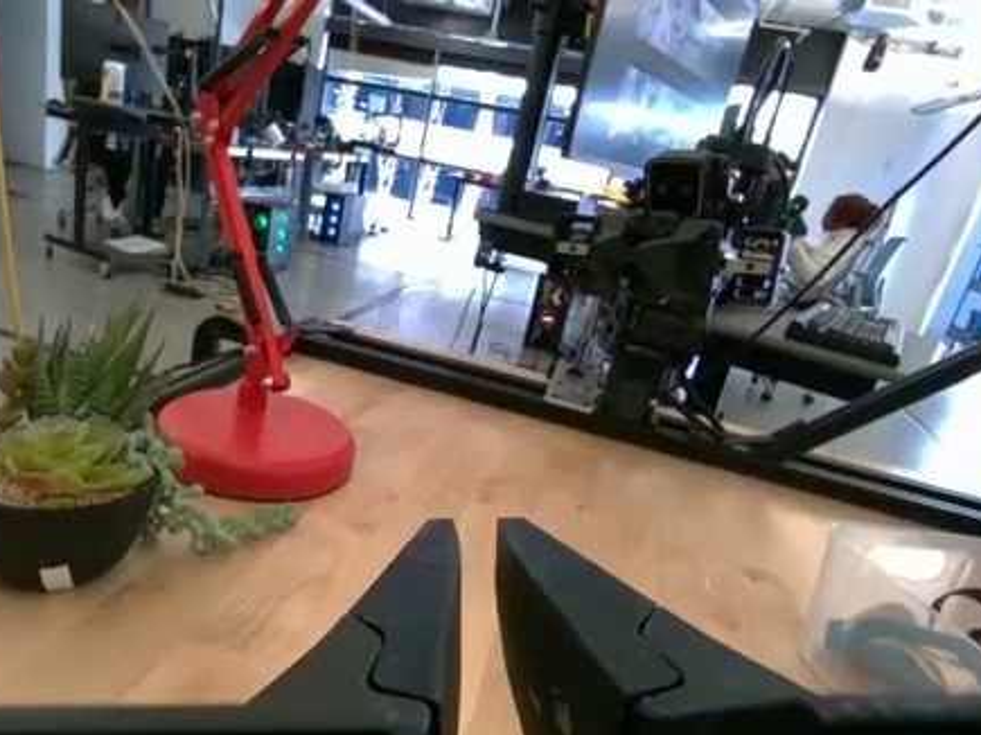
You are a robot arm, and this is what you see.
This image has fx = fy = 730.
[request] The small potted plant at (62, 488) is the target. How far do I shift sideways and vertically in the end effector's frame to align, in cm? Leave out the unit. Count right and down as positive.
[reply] (-16.9, 9.1)
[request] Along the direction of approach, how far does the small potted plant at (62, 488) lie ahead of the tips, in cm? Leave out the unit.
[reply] 20.6
